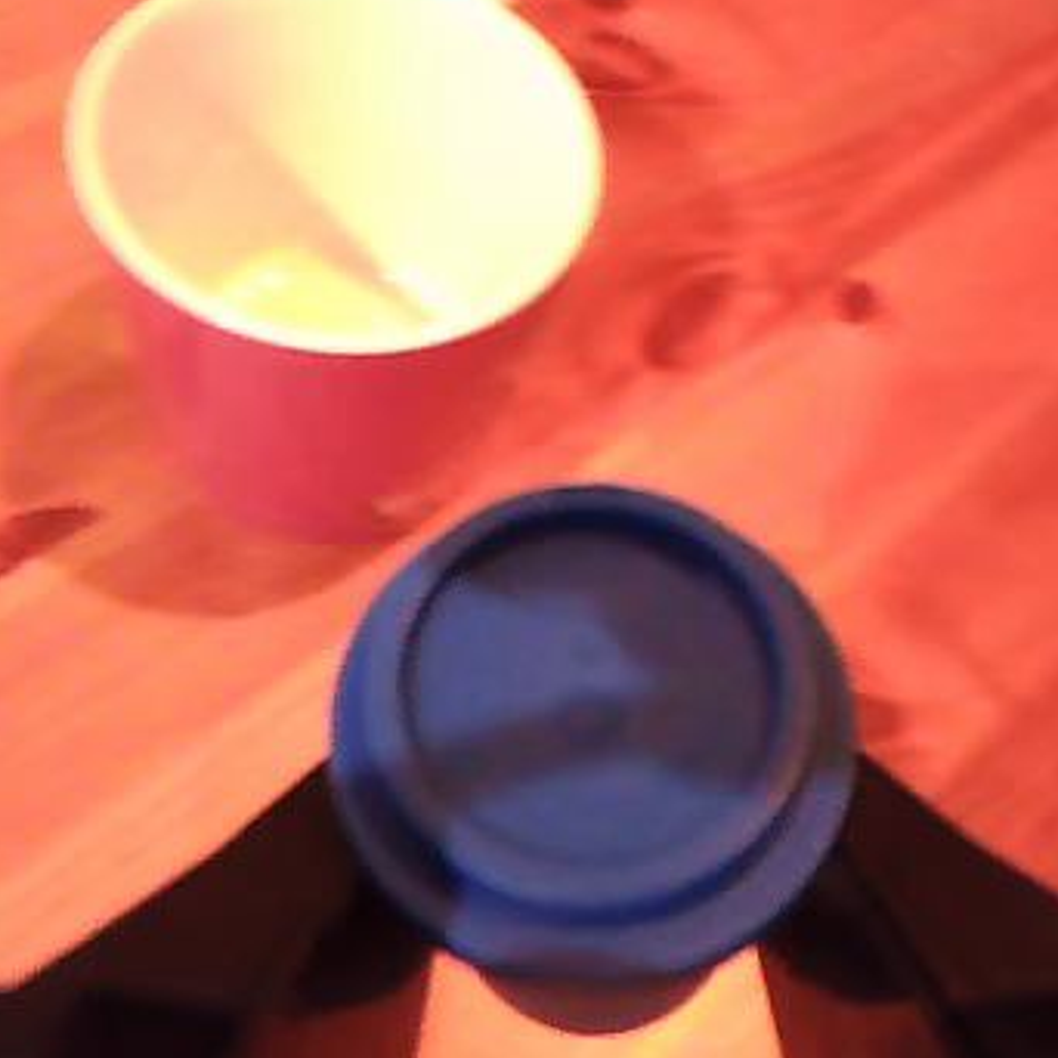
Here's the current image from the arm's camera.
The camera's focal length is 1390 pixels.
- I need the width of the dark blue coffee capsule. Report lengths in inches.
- About 1.4 inches.
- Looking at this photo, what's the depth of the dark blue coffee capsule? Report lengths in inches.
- About 3.7 inches.
